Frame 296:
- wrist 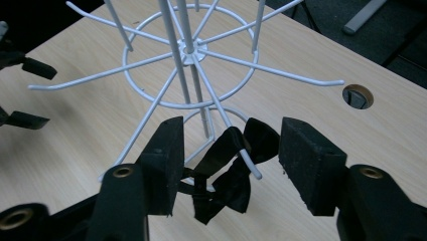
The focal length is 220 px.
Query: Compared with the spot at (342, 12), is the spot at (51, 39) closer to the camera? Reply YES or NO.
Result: YES.
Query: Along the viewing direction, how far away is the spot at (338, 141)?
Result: Around 13.2 inches.
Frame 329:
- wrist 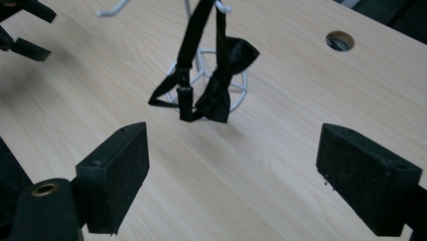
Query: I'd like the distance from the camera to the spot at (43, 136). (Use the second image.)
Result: Around 13.7 inches.
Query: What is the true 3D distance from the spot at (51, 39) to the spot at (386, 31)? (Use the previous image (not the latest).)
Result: Around 62.3 inches.
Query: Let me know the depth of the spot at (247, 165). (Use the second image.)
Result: Around 12.2 inches.
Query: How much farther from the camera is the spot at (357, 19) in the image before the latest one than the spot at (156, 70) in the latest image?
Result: 33.3 inches.
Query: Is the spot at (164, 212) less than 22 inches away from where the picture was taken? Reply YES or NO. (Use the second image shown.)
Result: YES.
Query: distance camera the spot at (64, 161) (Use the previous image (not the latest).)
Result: Around 13.8 inches.
